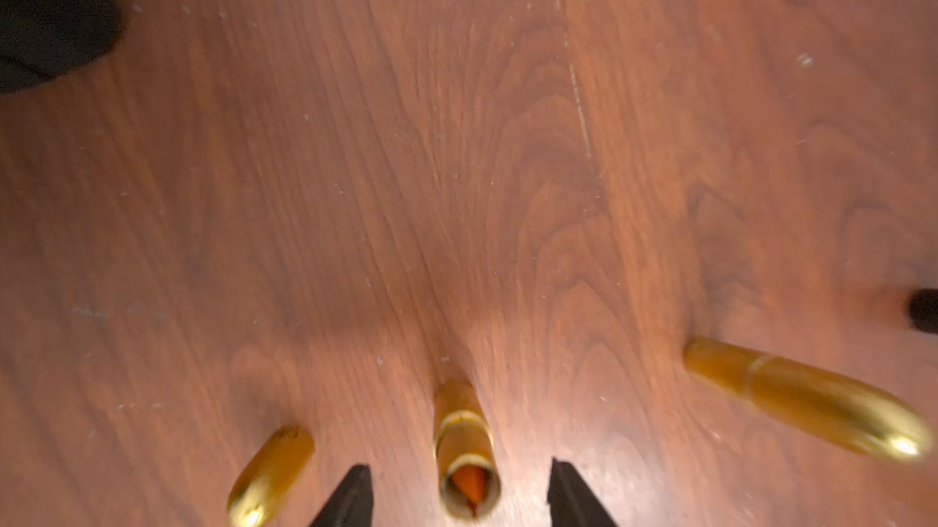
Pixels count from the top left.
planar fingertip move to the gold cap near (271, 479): left by 6.4 centimetres and down by 2.9 centimetres
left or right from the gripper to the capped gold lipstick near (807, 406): right
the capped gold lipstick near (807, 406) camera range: 11.7 centimetres
